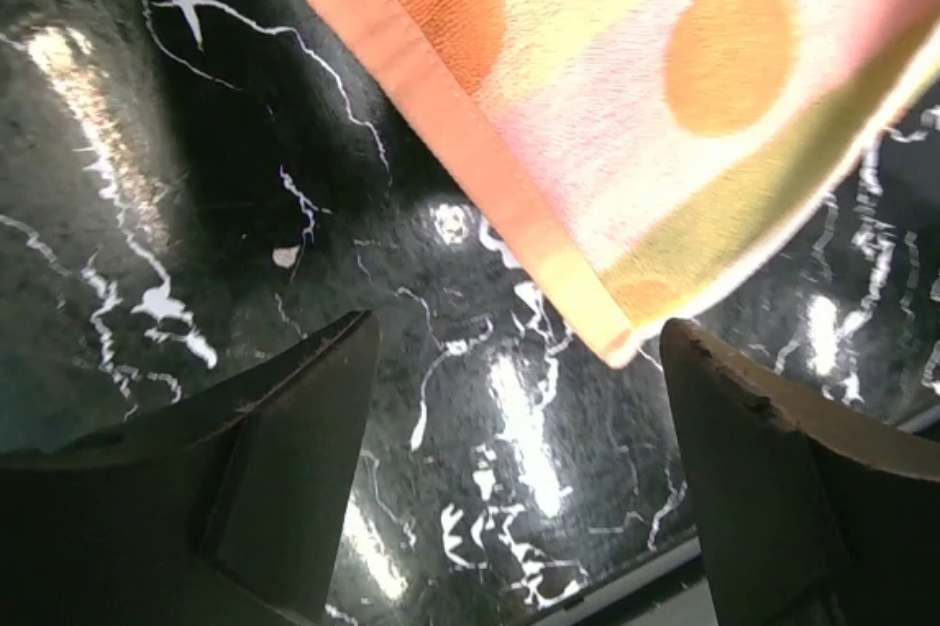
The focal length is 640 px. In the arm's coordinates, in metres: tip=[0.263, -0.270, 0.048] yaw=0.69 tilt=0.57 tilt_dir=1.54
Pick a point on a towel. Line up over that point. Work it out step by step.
Towel: at (647, 51)
Going straight down, the gripper lands at: (468, 266)
Offset right in the image ≈ 0.049 m
Offset up in the image ≈ 0.057 m
Image right, in the arm's axes = (cos(yaw), sin(yaw)) = (cos(0.69), sin(0.69)) = (0.771, 0.637)
Image up, in the arm's axes = (-sin(yaw), cos(yaw)) = (-0.637, 0.771)
Move = offset right × image right + offset up × image up = 0.049 × (0.771, 0.637) + 0.057 × (-0.637, 0.771) = (0.001, 0.075) m
Target = tip + move = (0.263, -0.270) + (0.001, 0.075) = (0.264, -0.195) m
Length of the move = √(0.001² + 0.075²) = 0.075 m
Lined up before moving (within 0.02 m)? 0.075 ≥ 0.02, so no
